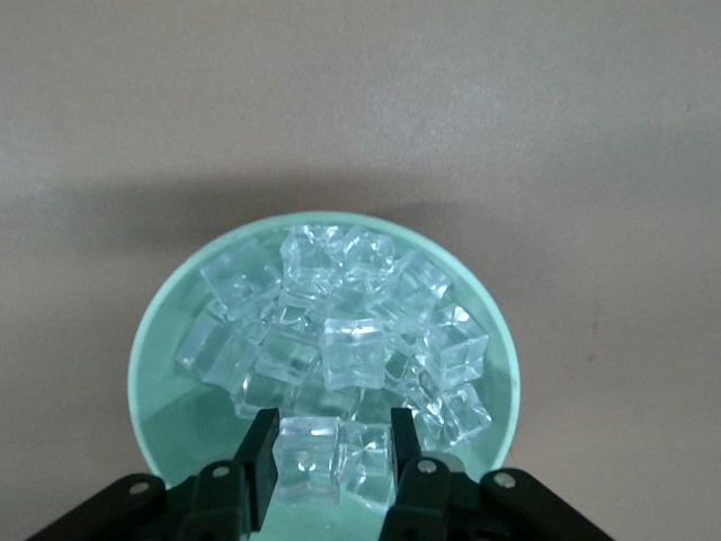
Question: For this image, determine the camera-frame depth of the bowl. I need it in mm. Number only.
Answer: 149

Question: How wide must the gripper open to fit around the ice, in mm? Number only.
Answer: 24

